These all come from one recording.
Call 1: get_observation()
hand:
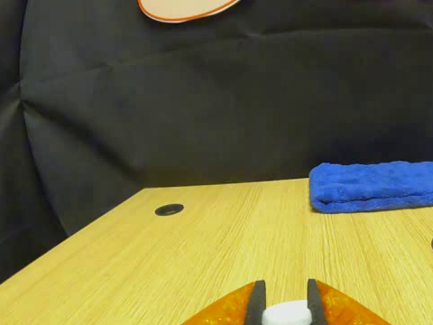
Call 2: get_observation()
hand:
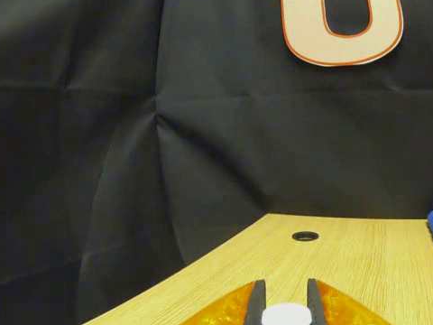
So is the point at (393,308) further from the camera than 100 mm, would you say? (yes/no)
yes
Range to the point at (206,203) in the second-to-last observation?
562 mm
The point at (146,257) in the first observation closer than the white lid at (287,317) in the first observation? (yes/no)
no
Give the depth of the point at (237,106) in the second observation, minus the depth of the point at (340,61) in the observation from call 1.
225 mm
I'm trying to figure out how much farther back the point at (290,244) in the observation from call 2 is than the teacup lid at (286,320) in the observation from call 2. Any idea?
436 mm
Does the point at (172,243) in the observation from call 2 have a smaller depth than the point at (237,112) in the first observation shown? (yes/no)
no
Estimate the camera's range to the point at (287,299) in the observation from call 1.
235 mm
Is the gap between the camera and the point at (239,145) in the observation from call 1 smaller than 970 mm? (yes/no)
yes
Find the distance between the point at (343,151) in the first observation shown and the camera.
538 mm
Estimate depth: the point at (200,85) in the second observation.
709 mm
